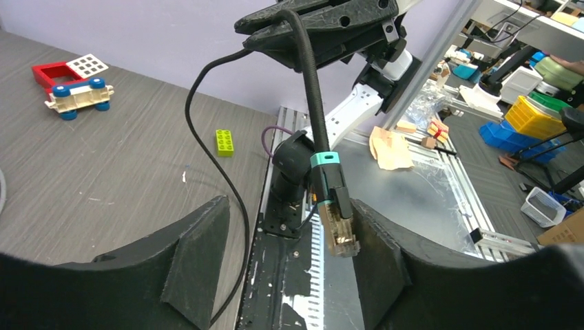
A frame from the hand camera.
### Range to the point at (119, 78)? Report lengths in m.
0.704 metres

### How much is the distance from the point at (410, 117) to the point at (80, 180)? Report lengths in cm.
93.2 centimetres

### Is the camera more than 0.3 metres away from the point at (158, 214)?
yes

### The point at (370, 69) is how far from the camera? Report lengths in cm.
60.5 centimetres

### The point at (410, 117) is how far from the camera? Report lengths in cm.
100.6 centimetres

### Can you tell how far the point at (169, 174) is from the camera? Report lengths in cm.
55.8 centimetres

